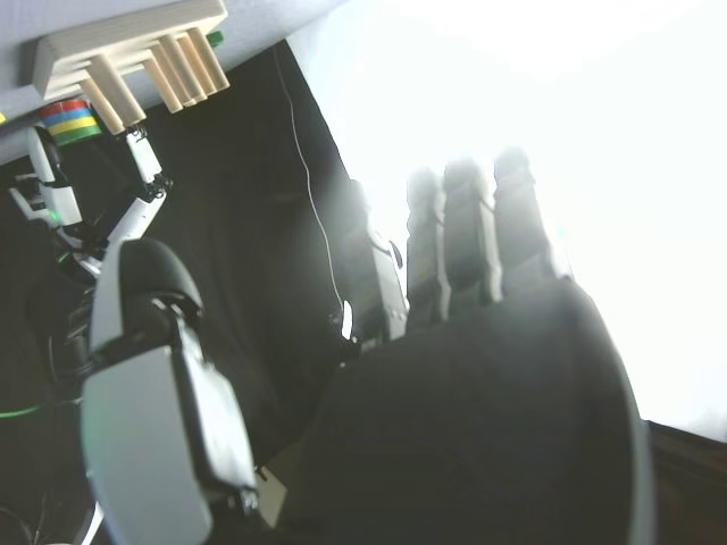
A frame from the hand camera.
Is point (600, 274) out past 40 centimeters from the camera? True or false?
true

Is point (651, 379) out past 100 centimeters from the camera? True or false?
false

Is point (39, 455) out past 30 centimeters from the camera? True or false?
true

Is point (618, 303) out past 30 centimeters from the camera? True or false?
true

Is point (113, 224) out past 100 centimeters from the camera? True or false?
false

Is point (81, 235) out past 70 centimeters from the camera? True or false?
false

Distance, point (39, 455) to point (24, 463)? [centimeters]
2.6 centimeters

